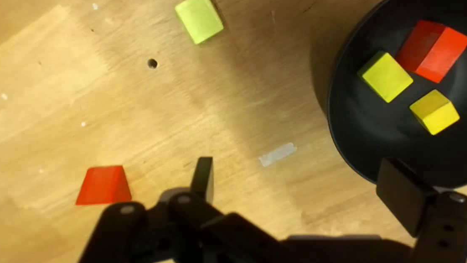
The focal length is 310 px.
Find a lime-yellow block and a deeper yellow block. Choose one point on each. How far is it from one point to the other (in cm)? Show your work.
Lime-yellow block: pixel (386, 78), depth: about 26.8 cm
Deeper yellow block: pixel (434, 113), depth: about 28.0 cm
Difference across the image: about 5.7 cm
Depth difference = 28.0 - 26.8 = 1.2 cm
Total distance = sqrt(difference across the image^2 + depth difference^2) = sqrt(5.7^2 + 1.2^2) = 5.8 cm
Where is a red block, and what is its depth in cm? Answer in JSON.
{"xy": [442, 55], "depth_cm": 24.9}
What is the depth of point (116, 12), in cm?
27.9
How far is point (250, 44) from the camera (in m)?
0.28
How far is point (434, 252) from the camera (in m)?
0.08
